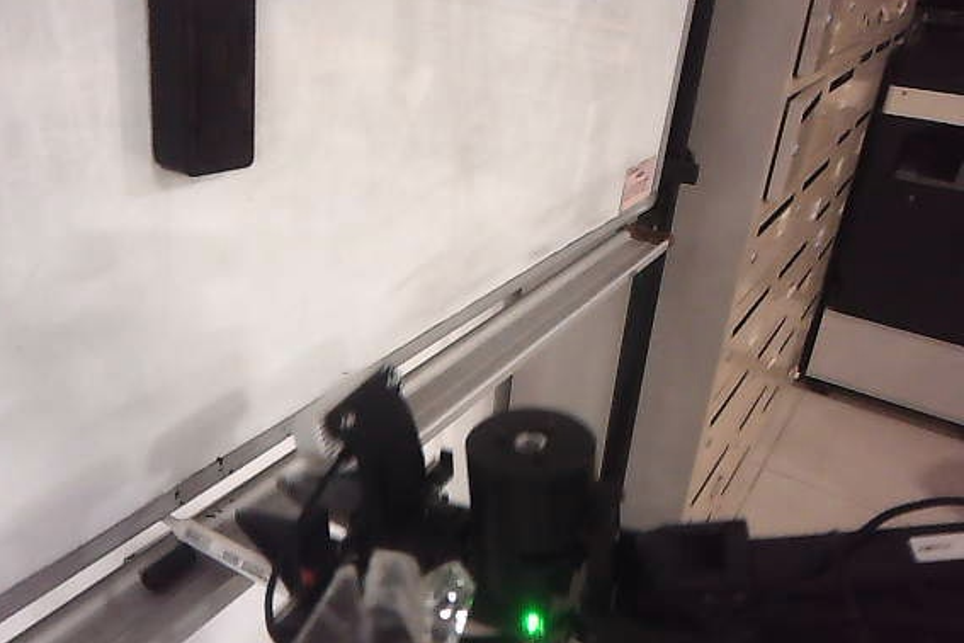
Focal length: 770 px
(1) How far forward of the tool tip is the marker, along the tool axis? I need it in cm. Leave out the unit.
Solution: 28.6
(2) Left of the end effector or right of it, where's the marker?
Solution: left
(3) How far ahead, along the approach direction, is the black eraser from the gripper fingers? I need it in cm. Leave out the unit.
Solution: 33.8
(4) Is the target, the black eraser, left or right of where the fingers are?
Solution: left
